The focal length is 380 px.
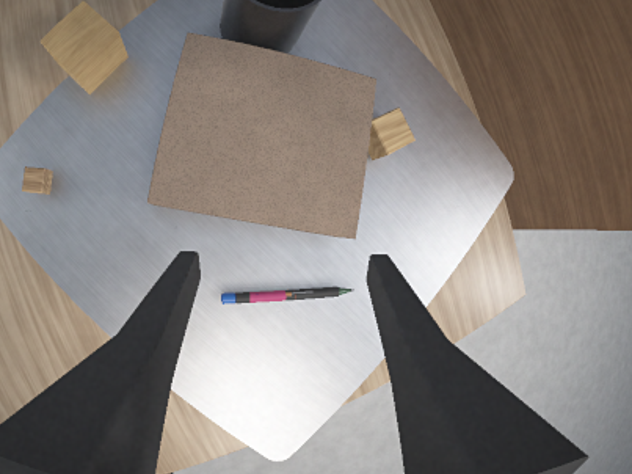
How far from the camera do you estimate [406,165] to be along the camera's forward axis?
0.383m

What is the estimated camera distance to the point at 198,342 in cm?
32.7

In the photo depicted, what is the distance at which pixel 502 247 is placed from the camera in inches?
16.89

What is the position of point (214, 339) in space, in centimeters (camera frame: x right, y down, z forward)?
(-9.1, 9.4, 33.1)

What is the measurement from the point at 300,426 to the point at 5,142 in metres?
0.400

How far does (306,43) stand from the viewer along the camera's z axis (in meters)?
0.347

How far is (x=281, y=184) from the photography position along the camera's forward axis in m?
0.301

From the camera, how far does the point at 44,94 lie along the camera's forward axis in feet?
0.898

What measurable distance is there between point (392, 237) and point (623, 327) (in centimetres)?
258.7

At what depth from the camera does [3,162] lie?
264 millimetres

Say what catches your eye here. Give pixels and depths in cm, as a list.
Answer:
- box (264, 138): 29.5 cm
- block (85, 46): 24.0 cm
- pen (283, 295): 33.9 cm
- cube (389, 134): 33.7 cm

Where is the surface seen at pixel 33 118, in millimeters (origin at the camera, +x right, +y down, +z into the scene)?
(-257, -106, 271)

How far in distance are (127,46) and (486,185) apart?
1.353 ft

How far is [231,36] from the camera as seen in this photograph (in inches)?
11.88
